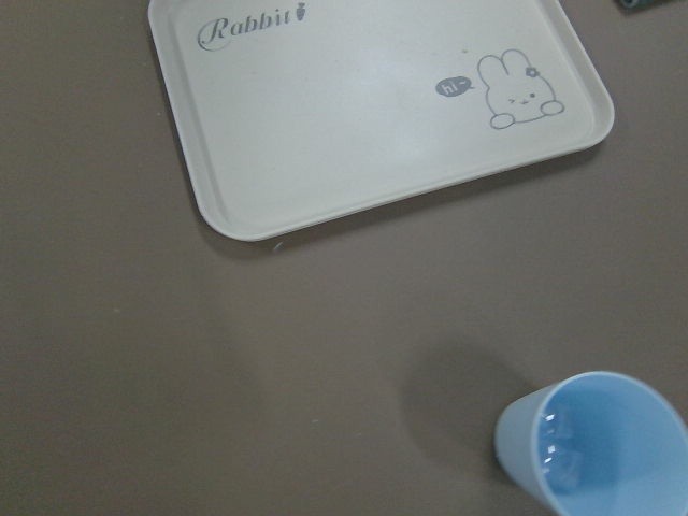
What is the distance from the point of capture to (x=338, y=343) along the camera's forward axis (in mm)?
318

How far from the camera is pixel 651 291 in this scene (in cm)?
33.7

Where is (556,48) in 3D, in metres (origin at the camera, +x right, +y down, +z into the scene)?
(0.165, -0.165, 0.389)

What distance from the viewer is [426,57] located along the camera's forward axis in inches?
15.02

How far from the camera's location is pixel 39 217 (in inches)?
13.13

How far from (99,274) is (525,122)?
1.036ft

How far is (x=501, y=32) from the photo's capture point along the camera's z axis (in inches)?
15.40

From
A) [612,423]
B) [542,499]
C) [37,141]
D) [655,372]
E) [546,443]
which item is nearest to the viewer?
[542,499]

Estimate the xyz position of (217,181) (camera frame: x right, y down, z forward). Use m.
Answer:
(-0.087, -0.055, 0.345)

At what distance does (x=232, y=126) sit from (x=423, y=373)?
216 mm

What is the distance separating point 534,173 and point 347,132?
137 mm

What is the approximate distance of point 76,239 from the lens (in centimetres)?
33.0

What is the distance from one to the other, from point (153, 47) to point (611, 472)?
16.28 inches

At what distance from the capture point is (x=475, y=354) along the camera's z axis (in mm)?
320

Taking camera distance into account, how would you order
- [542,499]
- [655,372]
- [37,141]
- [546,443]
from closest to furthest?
[542,499], [546,443], [655,372], [37,141]

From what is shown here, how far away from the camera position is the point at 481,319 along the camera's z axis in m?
0.33

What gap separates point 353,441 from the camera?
0.30 meters

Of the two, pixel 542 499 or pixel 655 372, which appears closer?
pixel 542 499

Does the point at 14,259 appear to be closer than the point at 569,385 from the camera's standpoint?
No

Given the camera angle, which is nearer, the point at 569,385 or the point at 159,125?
the point at 569,385

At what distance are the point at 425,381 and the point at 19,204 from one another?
0.960 feet

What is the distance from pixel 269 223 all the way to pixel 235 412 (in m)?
0.12

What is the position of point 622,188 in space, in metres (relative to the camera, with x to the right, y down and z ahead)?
(0.200, -0.052, 0.358)
